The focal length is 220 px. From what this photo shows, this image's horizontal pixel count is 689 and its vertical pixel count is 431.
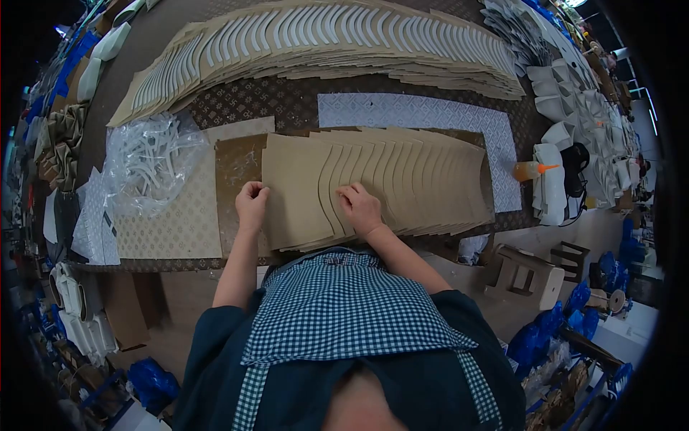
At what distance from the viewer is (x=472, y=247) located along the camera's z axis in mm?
1036

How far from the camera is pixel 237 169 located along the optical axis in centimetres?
52.7

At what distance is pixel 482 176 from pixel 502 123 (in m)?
0.26

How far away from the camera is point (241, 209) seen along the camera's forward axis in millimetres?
450

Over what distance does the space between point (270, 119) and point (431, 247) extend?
1.14 metres

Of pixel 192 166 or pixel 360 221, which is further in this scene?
pixel 192 166

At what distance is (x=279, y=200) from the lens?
0.52m

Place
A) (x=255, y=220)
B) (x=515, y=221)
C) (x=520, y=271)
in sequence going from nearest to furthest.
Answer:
(x=255, y=220), (x=515, y=221), (x=520, y=271)

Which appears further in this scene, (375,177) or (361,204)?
(375,177)

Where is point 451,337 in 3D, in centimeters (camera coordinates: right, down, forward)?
(12.6, 13.4, 19.1)

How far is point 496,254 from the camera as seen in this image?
51.15 inches

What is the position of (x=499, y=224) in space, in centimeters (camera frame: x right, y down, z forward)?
(54.5, 3.0, 58.7)

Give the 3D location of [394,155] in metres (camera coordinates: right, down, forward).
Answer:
(0.148, -0.151, 0.535)

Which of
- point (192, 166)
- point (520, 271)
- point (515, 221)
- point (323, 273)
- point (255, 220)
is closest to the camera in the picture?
point (323, 273)

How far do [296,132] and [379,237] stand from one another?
0.34 metres

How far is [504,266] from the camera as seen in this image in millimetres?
1238

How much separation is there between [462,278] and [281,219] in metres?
1.43

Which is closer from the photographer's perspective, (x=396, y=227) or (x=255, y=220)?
(x=255, y=220)

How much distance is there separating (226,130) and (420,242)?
1.23 metres

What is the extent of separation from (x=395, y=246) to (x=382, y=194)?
15.6 cm

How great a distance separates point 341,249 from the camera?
1.584 ft

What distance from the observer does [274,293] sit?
0.29 metres

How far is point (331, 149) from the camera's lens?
1.719 ft
